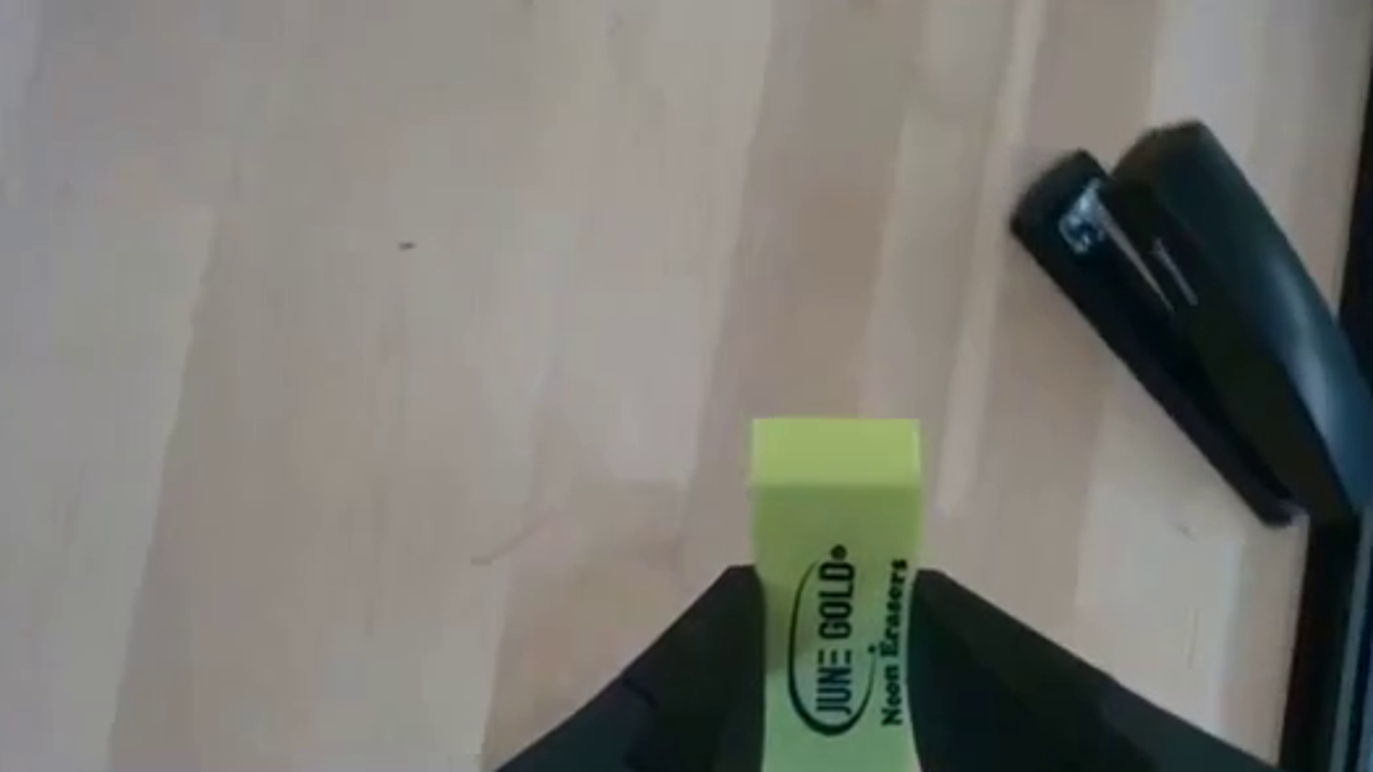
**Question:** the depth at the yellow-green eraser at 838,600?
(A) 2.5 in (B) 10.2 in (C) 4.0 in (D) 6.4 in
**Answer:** C

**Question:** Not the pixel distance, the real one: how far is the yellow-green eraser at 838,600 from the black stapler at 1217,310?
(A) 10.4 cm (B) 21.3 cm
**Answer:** B

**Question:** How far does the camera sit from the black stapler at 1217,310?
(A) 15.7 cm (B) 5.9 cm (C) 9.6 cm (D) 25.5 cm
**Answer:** D

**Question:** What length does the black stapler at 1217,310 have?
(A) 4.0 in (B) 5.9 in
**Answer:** B

